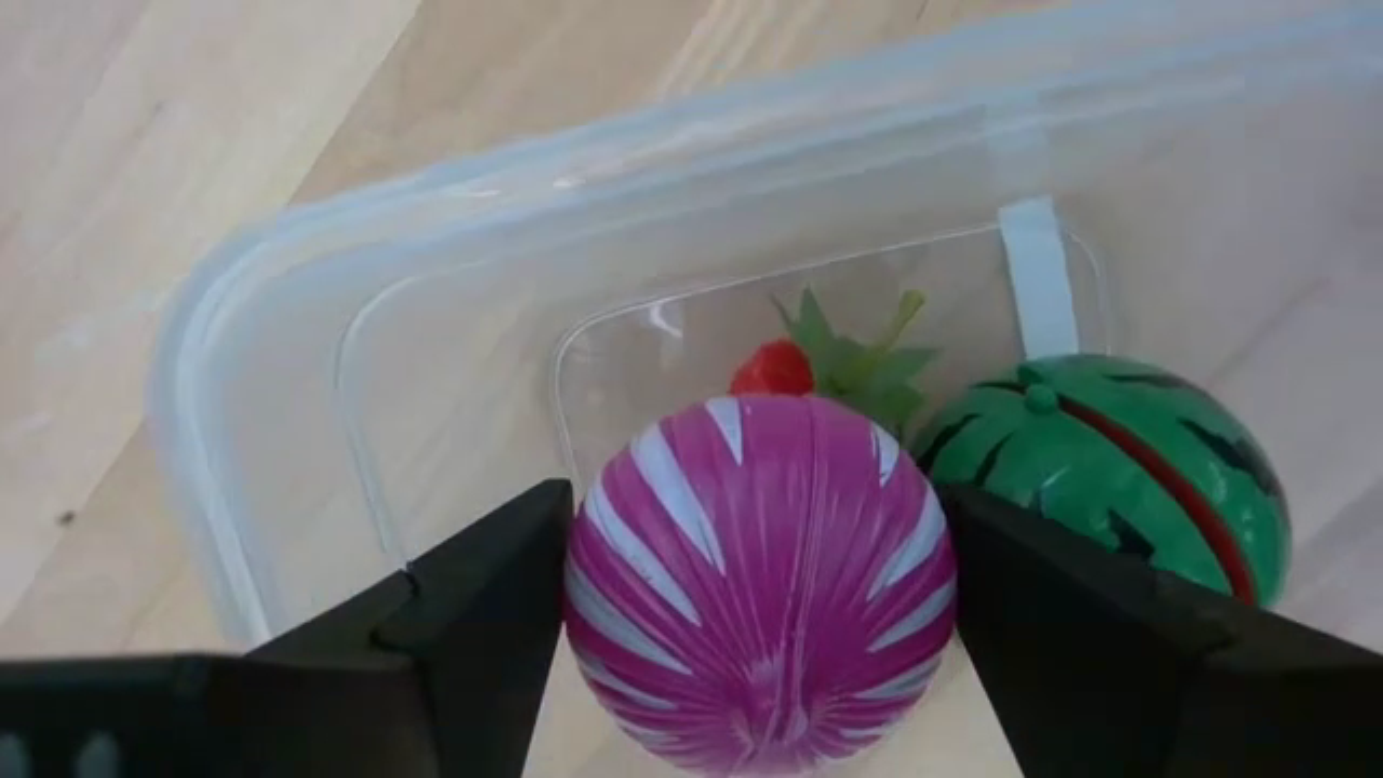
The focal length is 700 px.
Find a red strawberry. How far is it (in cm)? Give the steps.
Location: (774, 374)
Edges: (740, 367), (809, 367)
Size in pixels = 809 − 740 = 69 px
Actual size ≈ 1.5 cm
Depth = focal length × actual size / size in pixels = 700 × 1.5 / 69 = 15.2 cm
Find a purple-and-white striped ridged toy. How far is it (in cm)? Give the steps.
Location: (761, 560)
Edges: (567, 585), (954, 585)
Size in pixels = 954 − 567 = 387 px
Actual size ≈ 4.9 cm
Depth = focal length × actual size / size in pixels = 700 × 4.9 / 387 = 8.9 cm
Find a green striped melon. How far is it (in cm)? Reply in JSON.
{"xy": [1088, 435], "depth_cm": 11.2}
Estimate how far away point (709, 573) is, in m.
0.08
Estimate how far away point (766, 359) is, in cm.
15.6
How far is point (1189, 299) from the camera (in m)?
0.15
